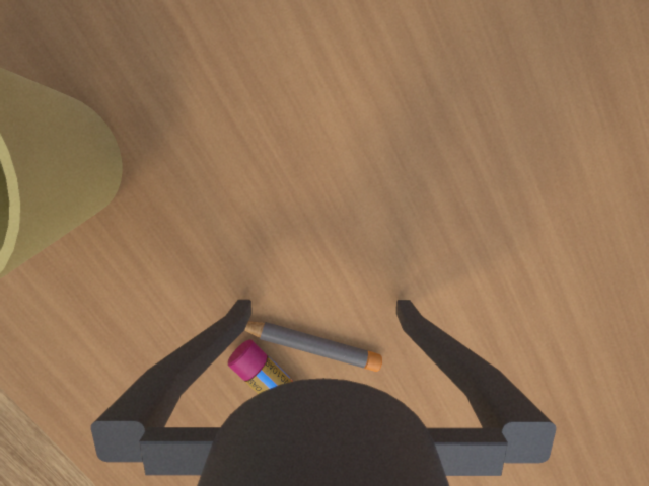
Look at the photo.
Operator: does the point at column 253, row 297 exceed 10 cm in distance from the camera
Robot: Yes
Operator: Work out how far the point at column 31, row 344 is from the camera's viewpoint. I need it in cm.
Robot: 20.0 cm
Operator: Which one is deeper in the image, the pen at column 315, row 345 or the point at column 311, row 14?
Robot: The pen at column 315, row 345
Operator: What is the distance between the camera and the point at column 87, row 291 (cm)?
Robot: 19.0 cm
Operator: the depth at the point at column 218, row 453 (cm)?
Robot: 7.7 cm
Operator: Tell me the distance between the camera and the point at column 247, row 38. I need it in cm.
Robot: 15.5 cm
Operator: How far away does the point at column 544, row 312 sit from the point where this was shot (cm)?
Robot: 19.2 cm
